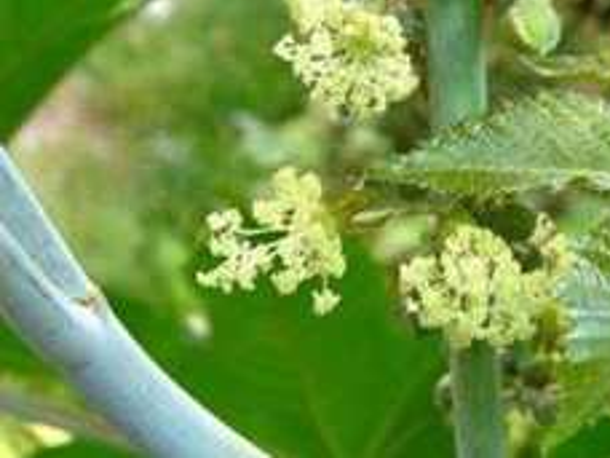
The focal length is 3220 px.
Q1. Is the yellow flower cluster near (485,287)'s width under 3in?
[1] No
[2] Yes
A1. 2

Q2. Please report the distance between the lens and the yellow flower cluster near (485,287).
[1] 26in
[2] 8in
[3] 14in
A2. 1

